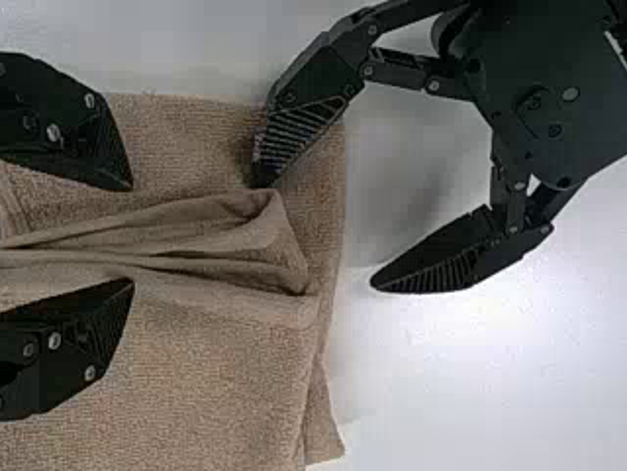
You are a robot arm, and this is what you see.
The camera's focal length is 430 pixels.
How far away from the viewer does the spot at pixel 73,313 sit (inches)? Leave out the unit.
5.6
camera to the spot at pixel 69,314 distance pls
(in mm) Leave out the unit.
140
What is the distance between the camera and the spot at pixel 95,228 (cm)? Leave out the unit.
20.1
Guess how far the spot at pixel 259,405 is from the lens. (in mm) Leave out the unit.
236
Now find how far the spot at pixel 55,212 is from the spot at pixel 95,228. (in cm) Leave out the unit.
2.0
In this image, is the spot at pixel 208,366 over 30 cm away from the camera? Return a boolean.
False
